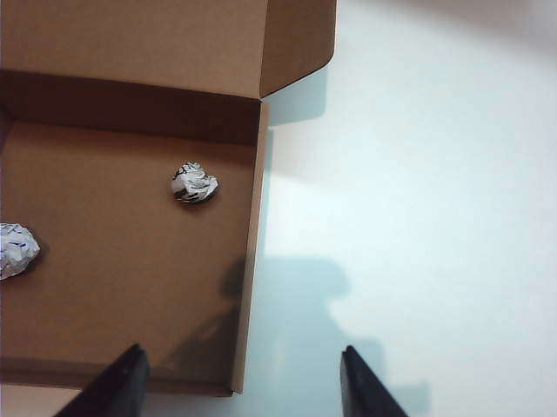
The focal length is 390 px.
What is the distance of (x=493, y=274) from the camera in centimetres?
30.7

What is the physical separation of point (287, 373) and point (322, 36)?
22.3 cm

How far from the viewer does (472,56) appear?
38.1 centimetres

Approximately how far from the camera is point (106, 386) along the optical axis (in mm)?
79

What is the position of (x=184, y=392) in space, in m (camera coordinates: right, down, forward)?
(-0.053, 0.099, 0.213)

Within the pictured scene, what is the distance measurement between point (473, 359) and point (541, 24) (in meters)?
0.34

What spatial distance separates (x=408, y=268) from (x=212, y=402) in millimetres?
168

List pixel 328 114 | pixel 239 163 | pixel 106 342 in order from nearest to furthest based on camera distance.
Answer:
1. pixel 106 342
2. pixel 239 163
3. pixel 328 114

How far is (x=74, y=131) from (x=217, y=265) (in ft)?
0.52

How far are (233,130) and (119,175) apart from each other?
0.309 feet

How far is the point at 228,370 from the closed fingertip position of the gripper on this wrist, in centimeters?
18.5

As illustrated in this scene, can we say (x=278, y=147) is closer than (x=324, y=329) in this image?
No

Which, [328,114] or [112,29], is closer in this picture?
[112,29]

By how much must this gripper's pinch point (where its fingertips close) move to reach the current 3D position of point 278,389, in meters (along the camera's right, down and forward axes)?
(0.006, 0.085, 0.170)

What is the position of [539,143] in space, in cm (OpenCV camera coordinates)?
(22.7, -5.6, 35.3)

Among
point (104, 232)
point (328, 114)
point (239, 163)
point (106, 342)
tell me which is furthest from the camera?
point (328, 114)

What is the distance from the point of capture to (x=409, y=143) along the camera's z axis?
34.1 centimetres

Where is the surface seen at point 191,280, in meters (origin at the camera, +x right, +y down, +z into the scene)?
(-0.066, 0.052, 0.283)

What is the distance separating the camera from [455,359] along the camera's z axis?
0.927 feet

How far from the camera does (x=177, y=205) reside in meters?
0.30

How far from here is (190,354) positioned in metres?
0.27

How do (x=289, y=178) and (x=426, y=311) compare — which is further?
(x=289, y=178)

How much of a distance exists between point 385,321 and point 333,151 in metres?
0.14

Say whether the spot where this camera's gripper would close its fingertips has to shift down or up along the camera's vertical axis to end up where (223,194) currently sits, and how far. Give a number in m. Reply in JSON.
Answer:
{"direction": "up", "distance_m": 0.047}

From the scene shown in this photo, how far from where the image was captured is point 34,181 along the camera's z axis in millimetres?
298

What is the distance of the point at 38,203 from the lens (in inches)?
11.51

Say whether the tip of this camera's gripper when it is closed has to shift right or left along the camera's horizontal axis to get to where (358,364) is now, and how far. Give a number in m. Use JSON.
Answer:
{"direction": "right", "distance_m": 0.026}
